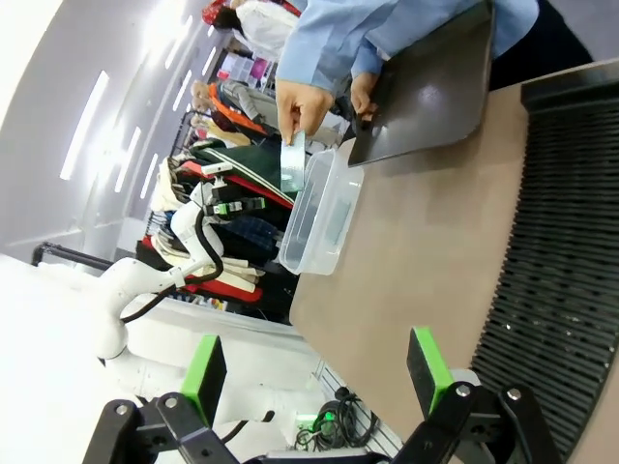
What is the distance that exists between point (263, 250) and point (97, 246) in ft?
12.73

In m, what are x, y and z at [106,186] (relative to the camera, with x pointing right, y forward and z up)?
(-2.934, 4.420, 0.760)

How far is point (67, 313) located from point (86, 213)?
2.76 meters

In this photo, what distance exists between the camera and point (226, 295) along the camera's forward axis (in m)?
2.21

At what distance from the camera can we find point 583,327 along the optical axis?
0.26 m

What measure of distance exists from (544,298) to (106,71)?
396.3 cm

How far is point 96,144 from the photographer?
3436 millimetres

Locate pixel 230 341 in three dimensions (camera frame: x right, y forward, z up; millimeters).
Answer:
(-463, 1946, -603)

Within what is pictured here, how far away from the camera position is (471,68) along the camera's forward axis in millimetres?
449

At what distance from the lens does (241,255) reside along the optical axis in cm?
209.1

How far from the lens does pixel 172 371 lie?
33.44 inches

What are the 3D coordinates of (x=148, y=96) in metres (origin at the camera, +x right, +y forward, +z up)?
(-2.654, 4.987, 2.344)

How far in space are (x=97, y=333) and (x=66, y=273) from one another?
1.53 m

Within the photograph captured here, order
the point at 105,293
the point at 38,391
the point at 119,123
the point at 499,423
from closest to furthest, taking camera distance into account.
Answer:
the point at 499,423 → the point at 105,293 → the point at 38,391 → the point at 119,123

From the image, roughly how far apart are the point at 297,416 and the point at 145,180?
7.10m

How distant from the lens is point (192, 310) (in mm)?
2164

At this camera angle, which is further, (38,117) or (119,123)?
(119,123)

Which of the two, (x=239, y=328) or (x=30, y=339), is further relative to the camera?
(x=239, y=328)

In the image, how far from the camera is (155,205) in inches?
77.97

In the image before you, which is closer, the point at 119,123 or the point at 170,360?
the point at 170,360

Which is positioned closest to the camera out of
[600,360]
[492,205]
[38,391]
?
[600,360]

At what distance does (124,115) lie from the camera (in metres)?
4.13

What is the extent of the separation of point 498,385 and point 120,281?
0.85 meters
